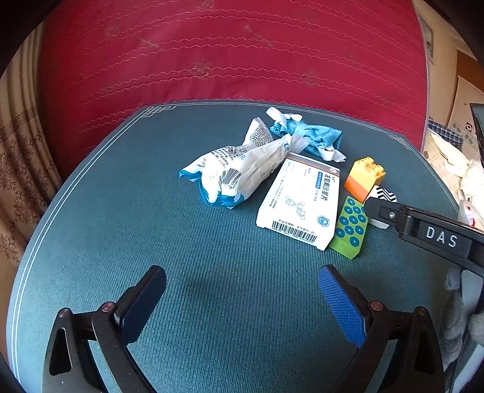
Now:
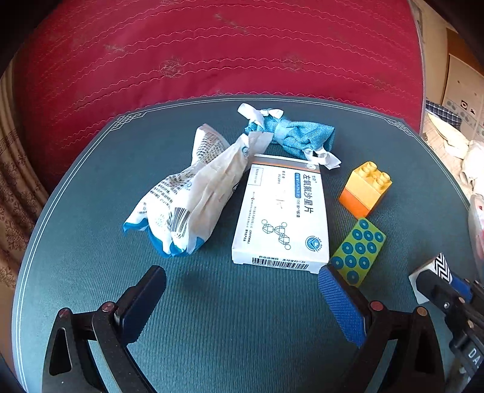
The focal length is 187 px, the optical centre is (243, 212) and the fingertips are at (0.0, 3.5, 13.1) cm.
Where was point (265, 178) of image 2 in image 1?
[294, 170]
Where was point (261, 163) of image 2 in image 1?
[294, 159]
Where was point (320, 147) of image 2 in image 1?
[330, 145]
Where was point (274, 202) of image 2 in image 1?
[298, 187]
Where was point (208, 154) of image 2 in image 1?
[259, 141]
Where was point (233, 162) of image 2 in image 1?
[276, 152]
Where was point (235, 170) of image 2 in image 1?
[276, 158]
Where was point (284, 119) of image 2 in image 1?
[302, 122]
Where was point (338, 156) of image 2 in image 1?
[344, 154]
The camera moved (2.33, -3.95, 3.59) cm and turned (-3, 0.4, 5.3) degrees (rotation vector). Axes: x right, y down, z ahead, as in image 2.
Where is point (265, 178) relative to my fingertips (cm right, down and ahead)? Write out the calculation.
Match in image 1: (294, 170)
Lens distortion: too large to triangulate
Estimated depth ≈ 14.8 cm
Right of the camera = (x - centre x) × depth / focal length = (265 - 243) × 14.8 / 187 = 1.7 cm
Down from the camera = (y - centre y) × depth / focal length = (178 - 212) × 14.8 / 187 = -2.7 cm
Offset = (right, down, depth) - fingertips = (1.7, -2.7, 14.8) - (0.0, 3.5, 13.1) = (1.7, -6.2, 1.7) cm
Would the fingertips close on that exact spot? no
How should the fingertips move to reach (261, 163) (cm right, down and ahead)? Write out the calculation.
Match in image 1: (294, 159)
Lens distortion: too large to triangulate
Estimated depth ≈ 15.9 cm
Right of the camera ≈ 1.6 cm
Down from the camera ≈ -4.4 cm
Offset = (right, down, depth) - fingertips = (1.6, -4.4, 15.9) - (0.0, 3.5, 13.1) = (1.6, -7.9, 2.8) cm
Would the fingertips close on that exact spot? no
